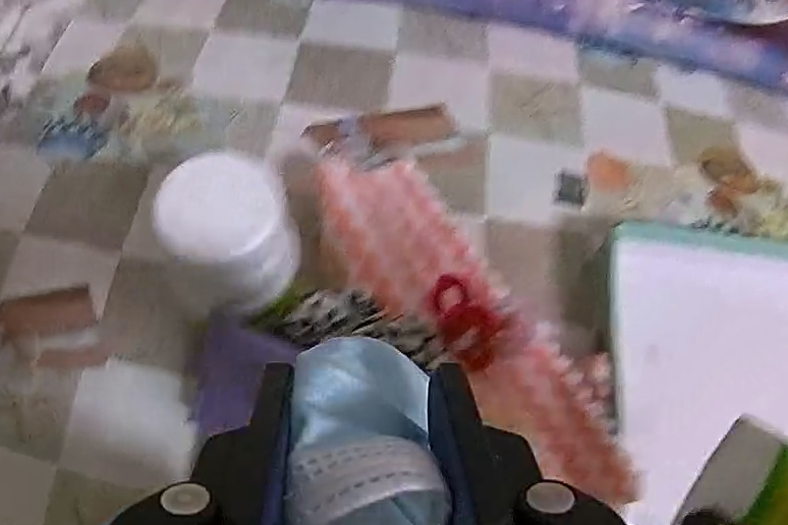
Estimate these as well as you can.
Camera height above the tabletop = 301 mm
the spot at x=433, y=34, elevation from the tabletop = 0 mm
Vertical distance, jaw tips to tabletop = 172 mm
